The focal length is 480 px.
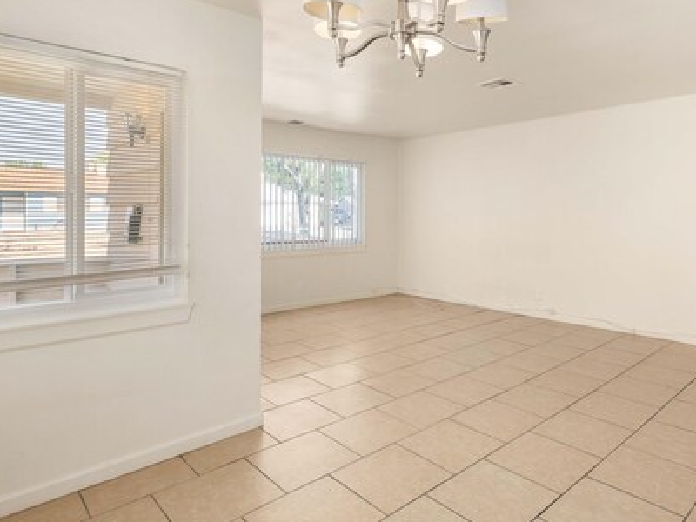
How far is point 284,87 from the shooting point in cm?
457

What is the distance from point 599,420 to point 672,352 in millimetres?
1954

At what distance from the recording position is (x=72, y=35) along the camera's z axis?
2.42 meters

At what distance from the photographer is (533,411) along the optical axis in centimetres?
318

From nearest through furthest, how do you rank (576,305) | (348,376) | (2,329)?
(2,329) → (348,376) → (576,305)

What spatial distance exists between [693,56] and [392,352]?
354 cm

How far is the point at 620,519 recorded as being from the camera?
2.05 meters

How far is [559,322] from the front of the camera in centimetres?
559

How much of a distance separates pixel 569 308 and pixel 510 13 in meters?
3.93

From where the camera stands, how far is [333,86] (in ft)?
14.5

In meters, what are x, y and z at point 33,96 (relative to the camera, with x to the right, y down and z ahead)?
(-1.41, -0.76, 2.35)

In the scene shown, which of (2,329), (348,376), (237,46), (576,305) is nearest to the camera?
(2,329)

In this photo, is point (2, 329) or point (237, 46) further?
point (237, 46)

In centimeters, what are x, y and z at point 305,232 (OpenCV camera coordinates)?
(-57, -43, 700)

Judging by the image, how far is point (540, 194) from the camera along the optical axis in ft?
18.8

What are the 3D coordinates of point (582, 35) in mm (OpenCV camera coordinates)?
(1564, -1508, 2938)

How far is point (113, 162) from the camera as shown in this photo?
2579 mm

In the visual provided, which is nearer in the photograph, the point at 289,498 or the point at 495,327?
the point at 289,498

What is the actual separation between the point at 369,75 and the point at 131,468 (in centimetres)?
322

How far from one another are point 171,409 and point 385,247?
5.28 metres

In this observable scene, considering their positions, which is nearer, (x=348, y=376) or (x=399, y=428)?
(x=399, y=428)

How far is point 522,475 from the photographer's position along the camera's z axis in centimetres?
244

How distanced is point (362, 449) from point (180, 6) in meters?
2.66
